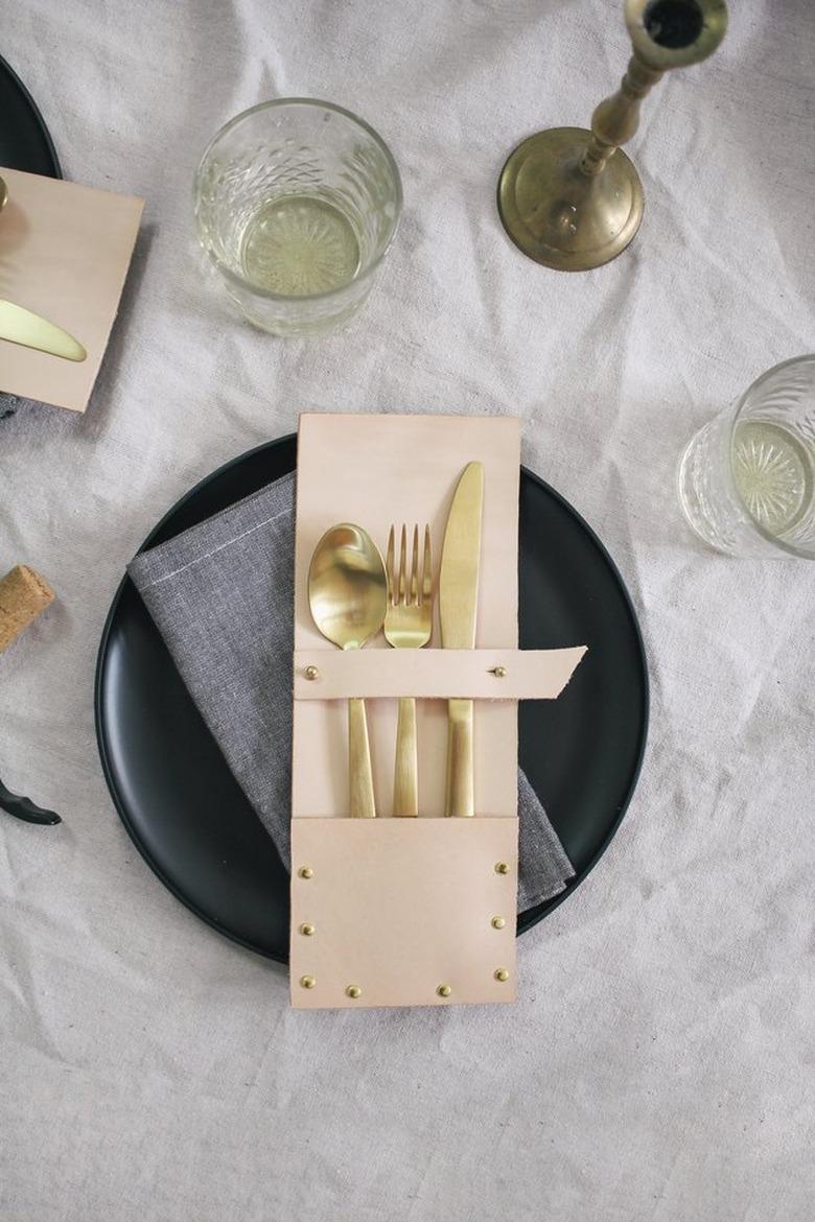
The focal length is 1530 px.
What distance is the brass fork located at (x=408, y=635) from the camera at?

74.3 centimeters

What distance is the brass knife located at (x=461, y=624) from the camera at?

74.0 centimeters

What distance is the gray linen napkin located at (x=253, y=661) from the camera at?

74.8 centimeters

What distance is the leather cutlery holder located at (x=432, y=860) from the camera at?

72.8 centimeters

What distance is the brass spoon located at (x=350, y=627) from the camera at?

74.3 centimeters

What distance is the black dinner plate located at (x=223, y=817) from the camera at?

74.9 centimeters

